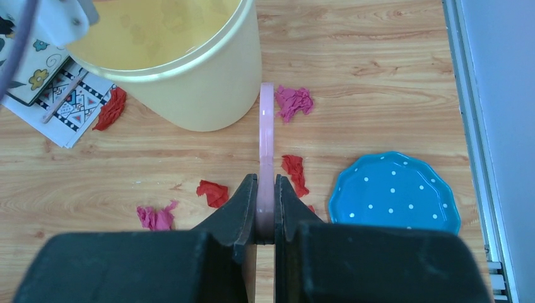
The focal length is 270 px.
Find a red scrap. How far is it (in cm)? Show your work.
Position in the image: (216, 192)
Edge pixels: (209, 205), (215, 183)
Span in the image = √((215 − 209)² + (205 − 183)²) = 23 px
Physical span ≈ 4.0 cm
Distance from the camera = focal length × physical span ÷ span in the image = 270 × 4.0 ÷ 23 = 47.0 cm
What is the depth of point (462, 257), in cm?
3.2
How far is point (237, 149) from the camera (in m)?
0.490
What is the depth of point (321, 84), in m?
0.508
